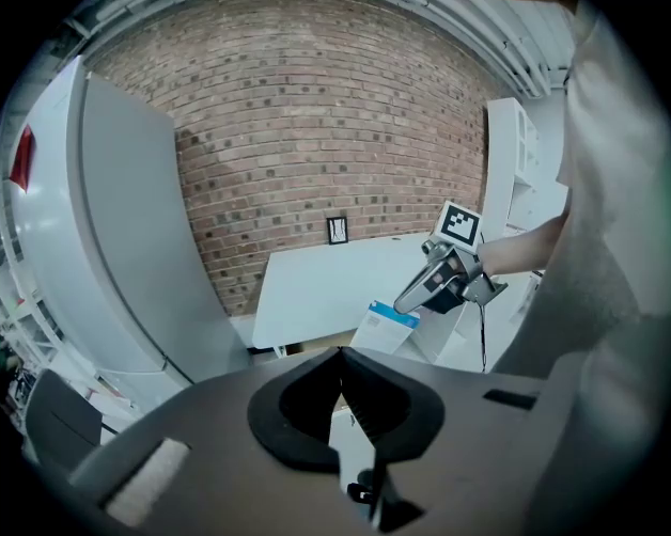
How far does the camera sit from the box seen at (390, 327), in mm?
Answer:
266 millimetres
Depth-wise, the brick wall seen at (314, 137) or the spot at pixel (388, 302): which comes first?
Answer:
The spot at pixel (388, 302)
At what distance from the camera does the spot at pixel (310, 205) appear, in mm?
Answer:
808 millimetres
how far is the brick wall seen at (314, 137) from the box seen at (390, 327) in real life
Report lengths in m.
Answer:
0.863 metres
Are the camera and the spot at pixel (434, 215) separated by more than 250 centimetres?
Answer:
No
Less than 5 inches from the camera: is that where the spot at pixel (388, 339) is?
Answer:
No
